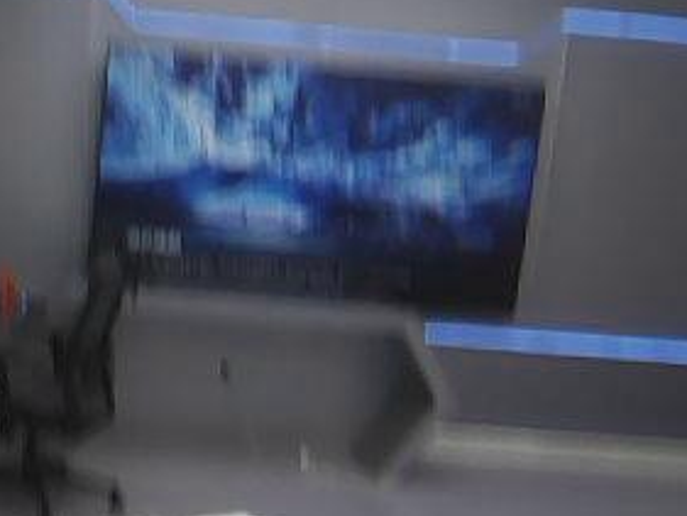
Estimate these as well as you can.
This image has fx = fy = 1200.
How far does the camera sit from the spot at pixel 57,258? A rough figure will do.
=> 5.01 metres
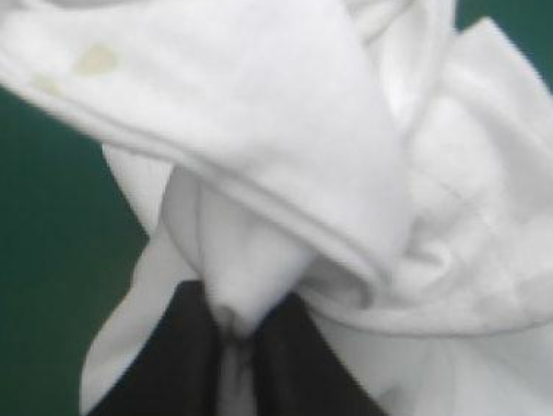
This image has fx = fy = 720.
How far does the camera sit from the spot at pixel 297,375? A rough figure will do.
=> 0.09 metres
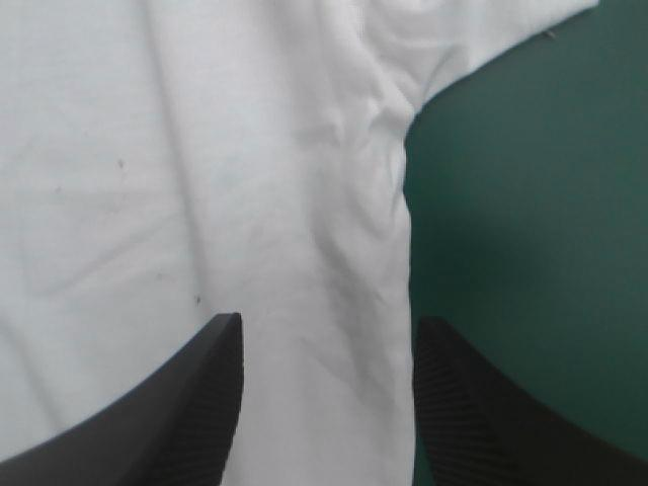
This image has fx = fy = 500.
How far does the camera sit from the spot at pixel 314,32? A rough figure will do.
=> 0.16 metres
